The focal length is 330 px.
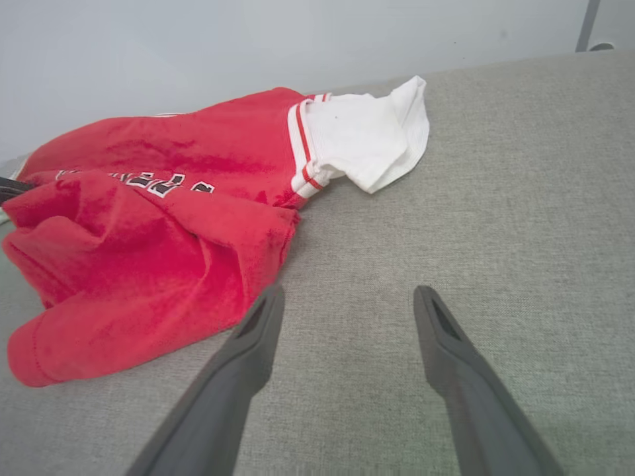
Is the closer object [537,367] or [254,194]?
[537,367]

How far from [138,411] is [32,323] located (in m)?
0.09

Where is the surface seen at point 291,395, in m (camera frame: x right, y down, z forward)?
(-0.014, 0.083, 0.173)

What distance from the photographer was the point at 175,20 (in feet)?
1.55

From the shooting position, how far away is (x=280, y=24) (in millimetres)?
455

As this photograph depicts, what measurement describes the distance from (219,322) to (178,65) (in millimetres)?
487

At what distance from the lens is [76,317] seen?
211mm

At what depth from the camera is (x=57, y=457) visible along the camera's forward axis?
0.20 m

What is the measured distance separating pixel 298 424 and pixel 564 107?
28.8 cm

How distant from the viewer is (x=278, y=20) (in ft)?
1.48

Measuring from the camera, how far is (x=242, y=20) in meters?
0.46

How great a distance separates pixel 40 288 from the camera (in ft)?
0.80

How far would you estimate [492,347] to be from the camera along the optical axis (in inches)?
6.05

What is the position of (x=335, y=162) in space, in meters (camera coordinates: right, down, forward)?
(0.012, -0.051, 0.221)

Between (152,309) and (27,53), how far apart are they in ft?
2.01

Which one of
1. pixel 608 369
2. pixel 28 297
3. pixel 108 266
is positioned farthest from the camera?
pixel 28 297

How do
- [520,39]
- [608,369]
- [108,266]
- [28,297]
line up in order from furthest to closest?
[520,39]
[28,297]
[108,266]
[608,369]

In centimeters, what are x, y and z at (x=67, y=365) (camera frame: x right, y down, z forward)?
(-14.9, 7.6, 20.4)

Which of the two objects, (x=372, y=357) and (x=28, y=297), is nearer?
(x=372, y=357)

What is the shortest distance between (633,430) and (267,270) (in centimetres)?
18.6

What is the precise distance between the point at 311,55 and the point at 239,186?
1.061ft

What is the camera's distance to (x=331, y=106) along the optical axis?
0.903 feet
